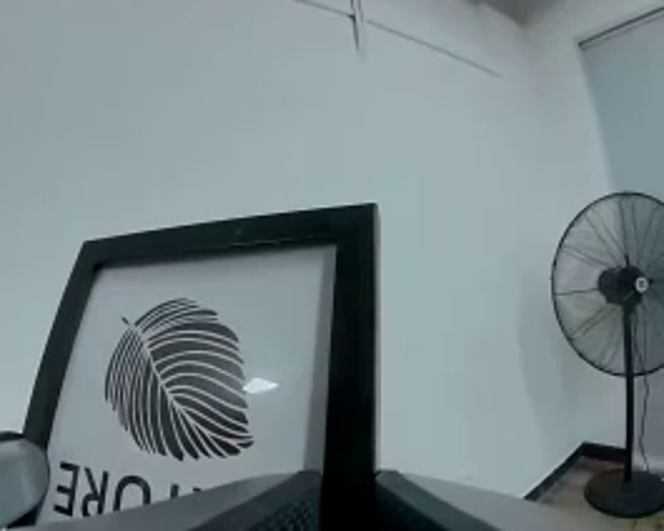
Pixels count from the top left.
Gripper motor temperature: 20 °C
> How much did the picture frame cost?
I can't tell from a photo.
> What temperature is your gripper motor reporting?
20 °C
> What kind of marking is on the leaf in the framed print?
The dark leaf has pale, curving vein lines running across it.
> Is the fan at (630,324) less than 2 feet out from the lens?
no
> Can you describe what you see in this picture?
I see a dark-framed leaf print with upside-down lettering in front of a pale wall, with a black pedestal fan standing in the corner on the right and parts of a gripper at the bottom.
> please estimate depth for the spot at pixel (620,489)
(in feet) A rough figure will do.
5 feet
